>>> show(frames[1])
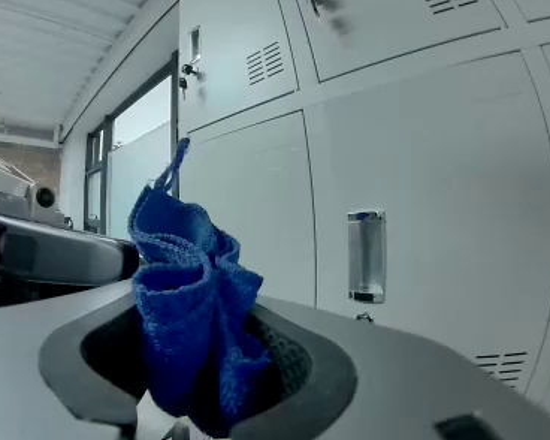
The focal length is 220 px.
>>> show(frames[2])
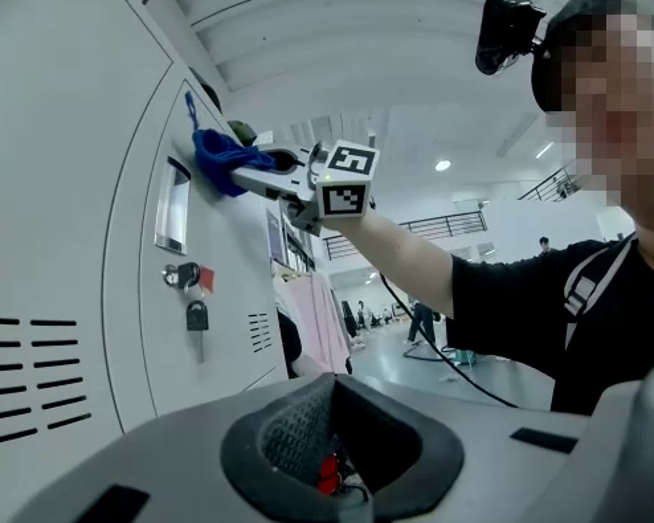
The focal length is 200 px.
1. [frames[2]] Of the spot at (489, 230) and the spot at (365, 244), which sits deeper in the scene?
The spot at (489, 230) lies farther out.
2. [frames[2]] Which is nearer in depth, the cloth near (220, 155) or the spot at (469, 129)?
That would be the cloth near (220, 155).
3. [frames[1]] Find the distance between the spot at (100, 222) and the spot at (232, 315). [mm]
My estimate is 3334 millimeters.
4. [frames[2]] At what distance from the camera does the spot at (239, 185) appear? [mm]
It's about 252 millimeters away.
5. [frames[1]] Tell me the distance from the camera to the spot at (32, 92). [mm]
1464 millimeters, roughly.
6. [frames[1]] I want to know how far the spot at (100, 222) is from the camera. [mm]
About 2489 millimeters from the camera.
